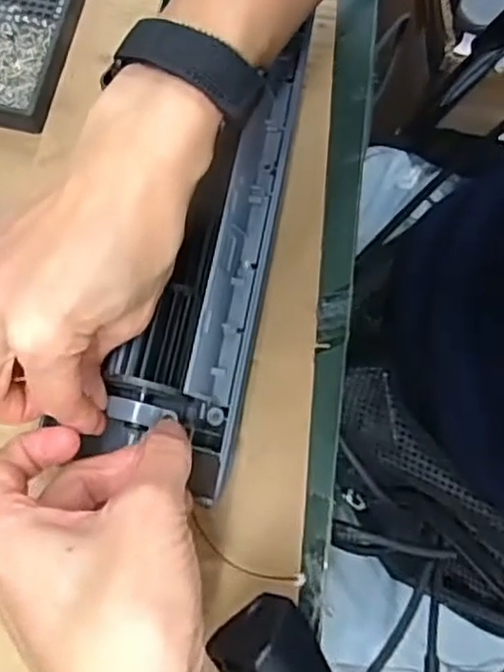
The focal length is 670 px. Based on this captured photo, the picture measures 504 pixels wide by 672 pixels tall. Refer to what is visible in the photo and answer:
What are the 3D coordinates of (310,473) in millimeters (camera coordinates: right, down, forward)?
(25, 62, 354)

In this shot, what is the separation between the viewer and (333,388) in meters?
0.363

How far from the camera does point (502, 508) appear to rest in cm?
39.5

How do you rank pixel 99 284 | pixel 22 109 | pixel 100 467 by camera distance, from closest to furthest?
pixel 99 284 < pixel 100 467 < pixel 22 109

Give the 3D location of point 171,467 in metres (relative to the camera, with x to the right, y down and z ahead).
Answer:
(-0.031, 0.045, 0.257)

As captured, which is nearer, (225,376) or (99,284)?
(99,284)

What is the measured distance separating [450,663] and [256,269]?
1.191 ft

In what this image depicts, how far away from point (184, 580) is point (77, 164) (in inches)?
5.73

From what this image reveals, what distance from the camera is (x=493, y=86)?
2.218ft

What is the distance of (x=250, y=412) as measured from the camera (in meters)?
0.355

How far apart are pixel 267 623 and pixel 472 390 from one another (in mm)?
185

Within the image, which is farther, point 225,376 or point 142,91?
point 225,376

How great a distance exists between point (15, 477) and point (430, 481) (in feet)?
0.760

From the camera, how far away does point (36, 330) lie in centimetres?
22.5

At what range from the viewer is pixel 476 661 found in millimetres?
541

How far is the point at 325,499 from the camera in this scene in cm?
35.2

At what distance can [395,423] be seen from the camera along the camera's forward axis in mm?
414

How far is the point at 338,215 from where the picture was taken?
0.380 metres

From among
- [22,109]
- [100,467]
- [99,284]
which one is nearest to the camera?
[99,284]

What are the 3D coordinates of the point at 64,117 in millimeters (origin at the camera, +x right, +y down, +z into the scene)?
(-111, -129, 368)

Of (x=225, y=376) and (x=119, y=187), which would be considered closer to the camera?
(x=119, y=187)

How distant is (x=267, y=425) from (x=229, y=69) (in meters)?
0.184

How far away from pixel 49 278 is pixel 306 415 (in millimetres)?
171
